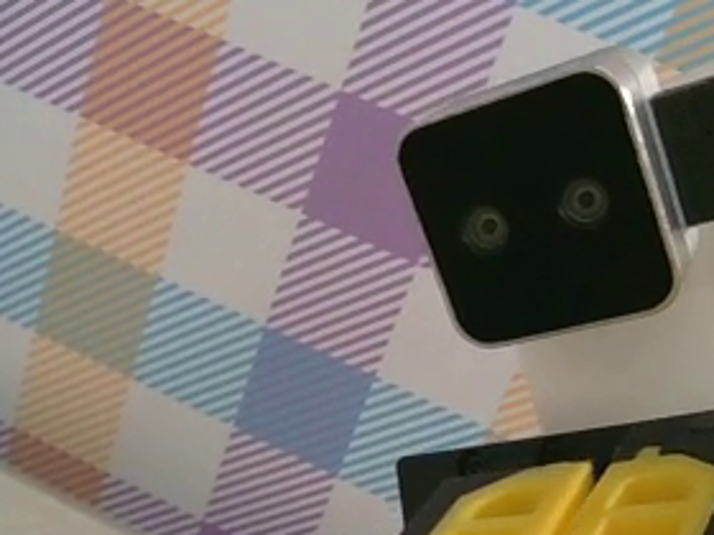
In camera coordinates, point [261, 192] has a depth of 0.701 meters.
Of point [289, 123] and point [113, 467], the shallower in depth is point [289, 123].
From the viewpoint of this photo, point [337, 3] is 0.653 meters away.
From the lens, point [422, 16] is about 0.638 meters away.
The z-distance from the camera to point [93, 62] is 0.718 meters.
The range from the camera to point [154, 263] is 0.741 meters.
